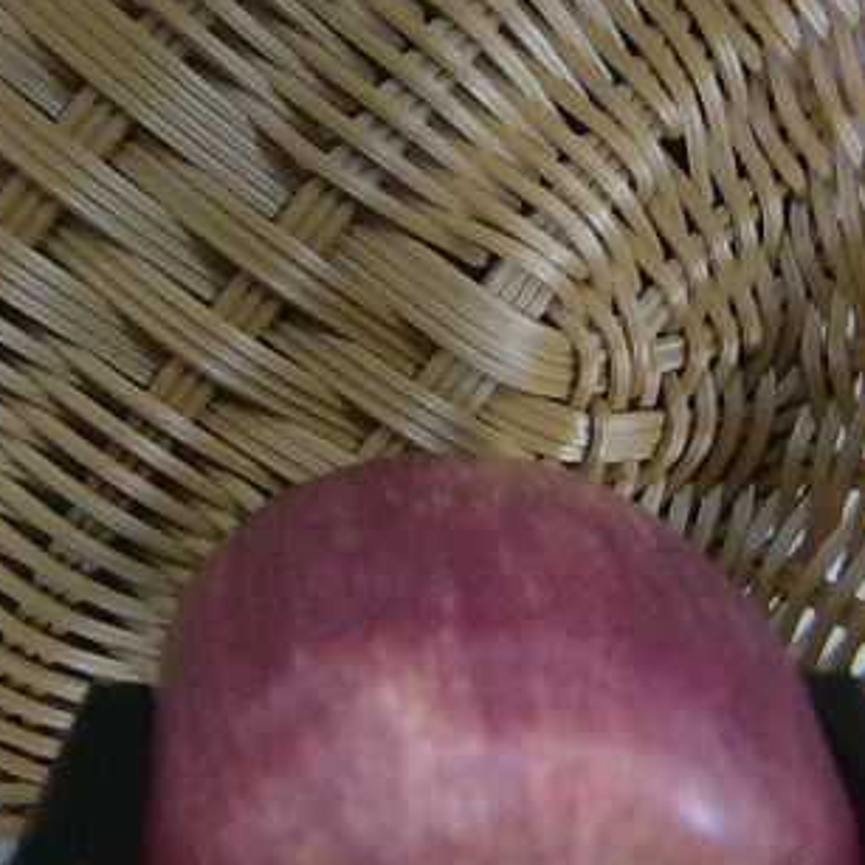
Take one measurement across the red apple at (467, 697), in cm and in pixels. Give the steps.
Real span ≈ 6.8 cm
Edges: (159, 697), (804, 697)
Span in pixels = 804 − 159 = 645 px
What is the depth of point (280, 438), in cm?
20.0
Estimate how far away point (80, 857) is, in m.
0.120
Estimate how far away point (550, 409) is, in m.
0.206
